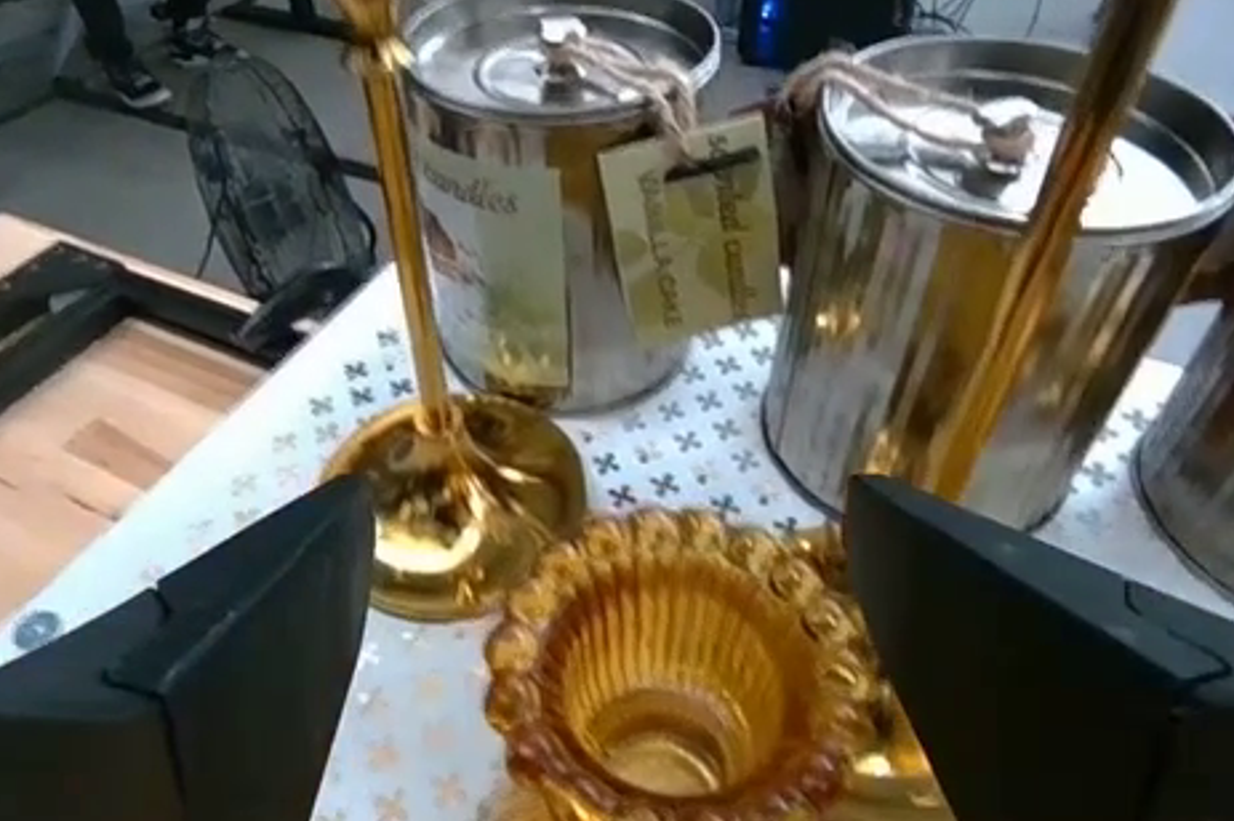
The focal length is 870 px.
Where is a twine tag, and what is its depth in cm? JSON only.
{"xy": [691, 206], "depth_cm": 18.3}
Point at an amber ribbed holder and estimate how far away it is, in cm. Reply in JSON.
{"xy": [678, 691], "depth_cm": 10.3}
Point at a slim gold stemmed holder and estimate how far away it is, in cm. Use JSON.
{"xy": [465, 462], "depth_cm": 19.3}
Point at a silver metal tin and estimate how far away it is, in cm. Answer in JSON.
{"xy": [915, 214], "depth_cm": 15.1}
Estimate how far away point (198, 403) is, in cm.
46.5
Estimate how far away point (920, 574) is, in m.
0.089
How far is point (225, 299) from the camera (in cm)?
50.6
